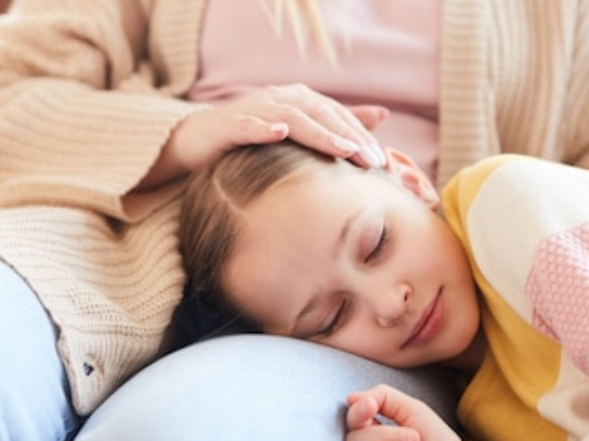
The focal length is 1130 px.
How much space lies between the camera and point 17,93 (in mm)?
1325

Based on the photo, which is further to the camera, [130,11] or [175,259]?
[130,11]

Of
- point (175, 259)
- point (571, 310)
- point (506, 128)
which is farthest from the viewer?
point (506, 128)

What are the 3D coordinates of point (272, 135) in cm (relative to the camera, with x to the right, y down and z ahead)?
(-2, -8, 111)

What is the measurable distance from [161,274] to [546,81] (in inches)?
20.4

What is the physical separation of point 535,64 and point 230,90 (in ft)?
1.19

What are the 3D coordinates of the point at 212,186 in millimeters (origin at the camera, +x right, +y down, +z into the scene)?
(-81, -33, 1140)

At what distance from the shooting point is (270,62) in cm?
136

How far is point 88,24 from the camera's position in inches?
53.9

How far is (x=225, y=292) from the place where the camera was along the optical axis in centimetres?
113

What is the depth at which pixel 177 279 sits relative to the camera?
3.68 ft

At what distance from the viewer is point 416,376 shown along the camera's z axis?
113 cm

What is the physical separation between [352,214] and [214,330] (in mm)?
210

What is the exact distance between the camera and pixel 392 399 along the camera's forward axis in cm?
97

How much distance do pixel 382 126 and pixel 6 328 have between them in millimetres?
552

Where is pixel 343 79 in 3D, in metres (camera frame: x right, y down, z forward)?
(0.06, -0.17, 1.35)

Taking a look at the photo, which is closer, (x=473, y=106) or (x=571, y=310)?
(x=571, y=310)

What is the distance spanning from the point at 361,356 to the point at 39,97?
1.63ft

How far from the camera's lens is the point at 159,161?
4.04 feet

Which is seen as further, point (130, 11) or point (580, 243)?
point (130, 11)

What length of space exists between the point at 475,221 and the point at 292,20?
401 millimetres

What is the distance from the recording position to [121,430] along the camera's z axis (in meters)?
0.84

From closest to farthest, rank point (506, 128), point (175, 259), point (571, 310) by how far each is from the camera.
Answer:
point (571, 310), point (175, 259), point (506, 128)
